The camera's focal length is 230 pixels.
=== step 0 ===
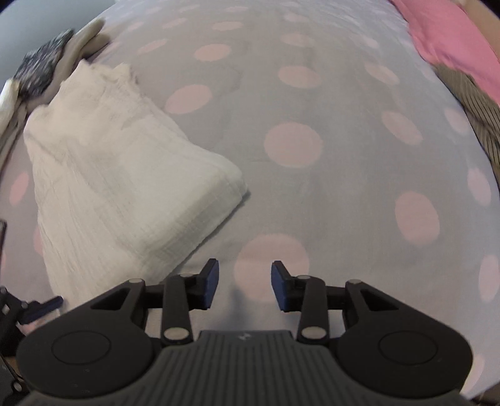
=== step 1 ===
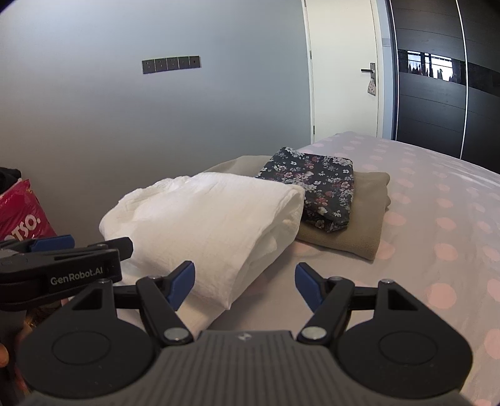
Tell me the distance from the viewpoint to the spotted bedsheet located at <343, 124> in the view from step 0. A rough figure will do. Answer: The camera is 299 millimetres from the spotted bedsheet located at <343, 124> in the view from step 0.
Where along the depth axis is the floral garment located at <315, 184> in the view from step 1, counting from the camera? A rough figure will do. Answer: I'd estimate 562 millimetres.
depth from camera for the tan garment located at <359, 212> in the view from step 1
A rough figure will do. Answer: Depth: 478 millimetres.
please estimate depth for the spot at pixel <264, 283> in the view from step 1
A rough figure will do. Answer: 416 millimetres or so.
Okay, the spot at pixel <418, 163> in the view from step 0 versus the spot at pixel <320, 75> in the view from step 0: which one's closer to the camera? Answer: The spot at pixel <418, 163> in the view from step 0 is closer.
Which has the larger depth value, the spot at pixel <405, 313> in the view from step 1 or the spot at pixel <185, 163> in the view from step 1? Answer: Probably the spot at pixel <185, 163> in the view from step 1.
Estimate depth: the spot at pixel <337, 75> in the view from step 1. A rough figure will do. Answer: 2014 millimetres.
